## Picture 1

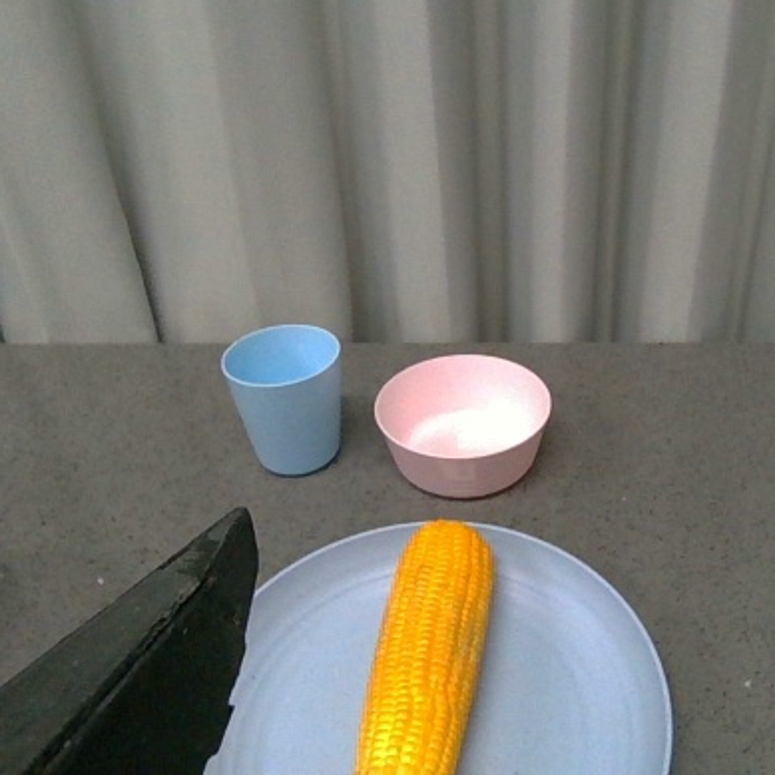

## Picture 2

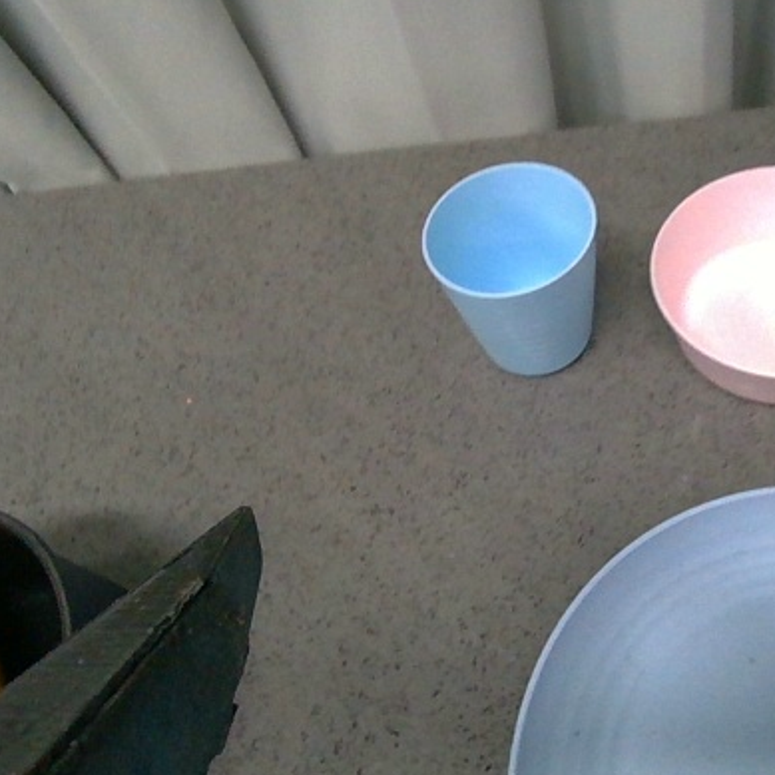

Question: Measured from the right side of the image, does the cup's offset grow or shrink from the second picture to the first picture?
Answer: grow

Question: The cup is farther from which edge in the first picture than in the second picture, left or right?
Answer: right

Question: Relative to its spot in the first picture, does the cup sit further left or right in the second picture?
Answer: right

